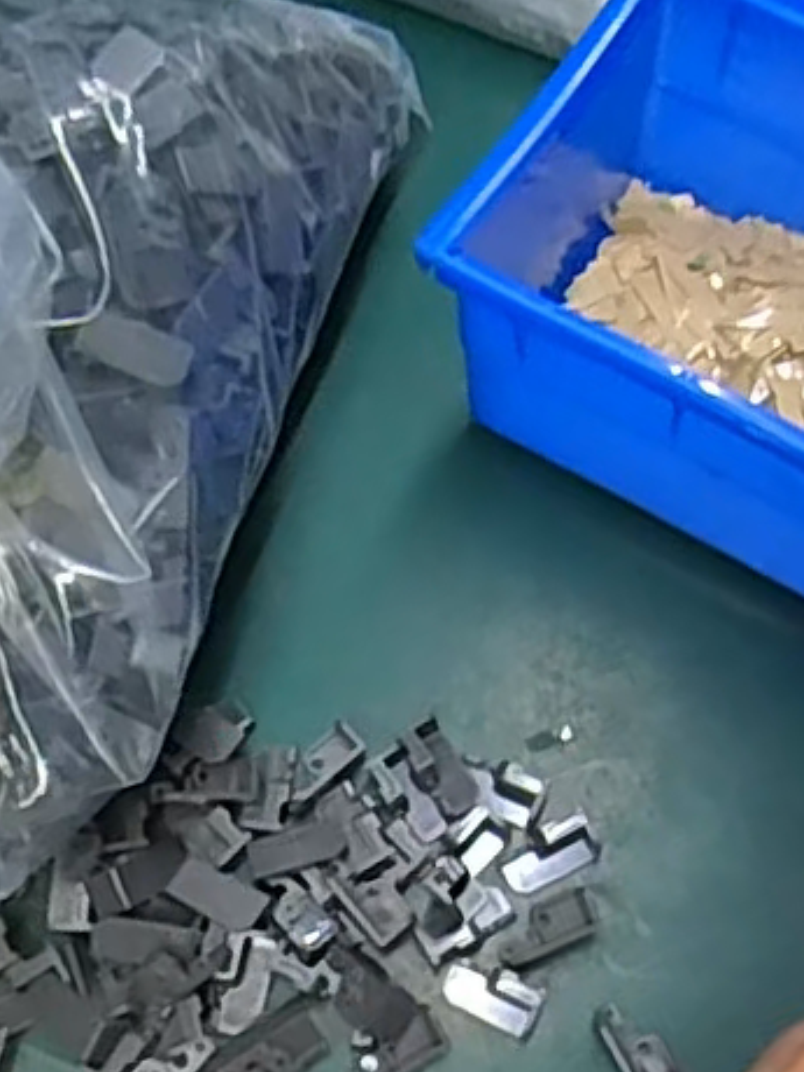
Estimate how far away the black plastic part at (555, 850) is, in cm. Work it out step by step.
Endpoints: (501, 878), (593, 832)
Actual size ≈ 2.2 cm
Apparent size = √((593 - 501)² + (878 - 832)²) = 103 px
Focal length ≈ 1300 px
Depth = focal length × actual size / apparent size = 1300 × 2.2 / 103 = 27.8 cm
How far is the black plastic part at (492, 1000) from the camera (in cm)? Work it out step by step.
Endpoints: (445, 972), (538, 1018)
Actual size ≈ 2.2 cm
Apparent size = √((538 - 445)² + (1018 - 972)²) = 104 px
Depth = focal length × actual size / apparent size = 1300 × 2.2 / 104 = 27.5 cm
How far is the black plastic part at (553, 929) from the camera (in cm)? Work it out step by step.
Endpoints: (499, 954), (593, 906)
Actual size ≈ 2.3 cm
Apparent size = √((593 - 499)² + (954 - 906)²) = 106 px
Depth = focal length × actual size / apparent size = 1300 × 2.3 / 106 = 28.2 cm
